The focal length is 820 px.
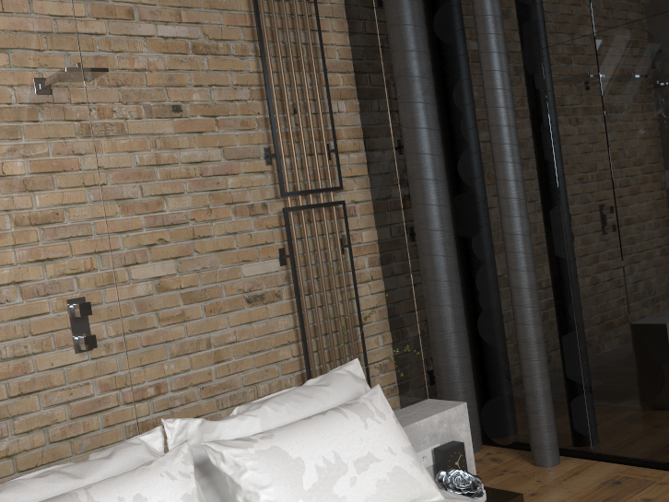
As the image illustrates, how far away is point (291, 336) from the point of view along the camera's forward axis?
3.11m

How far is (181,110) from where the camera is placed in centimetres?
285

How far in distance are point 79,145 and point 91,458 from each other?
0.98 metres

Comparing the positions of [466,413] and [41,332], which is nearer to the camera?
[41,332]

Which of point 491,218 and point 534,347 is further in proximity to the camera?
point 491,218

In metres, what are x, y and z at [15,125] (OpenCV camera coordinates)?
(-0.97, -0.38, 2.44)

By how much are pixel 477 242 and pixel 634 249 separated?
87 cm

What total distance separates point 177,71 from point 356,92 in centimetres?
87

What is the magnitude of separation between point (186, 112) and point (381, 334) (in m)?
1.24

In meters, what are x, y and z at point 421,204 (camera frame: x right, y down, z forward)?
(0.45, -0.24, 4.32)

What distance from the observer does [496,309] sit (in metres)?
4.39

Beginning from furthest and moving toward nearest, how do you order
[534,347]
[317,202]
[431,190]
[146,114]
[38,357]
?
1. [431,190]
2. [534,347]
3. [317,202]
4. [146,114]
5. [38,357]

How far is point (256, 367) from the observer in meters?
2.99

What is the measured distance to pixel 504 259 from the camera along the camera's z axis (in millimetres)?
4309

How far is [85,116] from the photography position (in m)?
2.59

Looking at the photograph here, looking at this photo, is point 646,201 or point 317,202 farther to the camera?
point 646,201

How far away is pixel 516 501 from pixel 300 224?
1330mm

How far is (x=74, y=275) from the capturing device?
8.31 feet

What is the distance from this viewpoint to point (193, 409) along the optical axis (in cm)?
279

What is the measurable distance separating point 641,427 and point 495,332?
2.86 ft

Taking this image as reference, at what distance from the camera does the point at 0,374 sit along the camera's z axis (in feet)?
7.72

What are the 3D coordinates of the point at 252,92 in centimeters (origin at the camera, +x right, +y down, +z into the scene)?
(-31, -59, 306)

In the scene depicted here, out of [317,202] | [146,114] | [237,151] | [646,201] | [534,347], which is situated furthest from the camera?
[534,347]
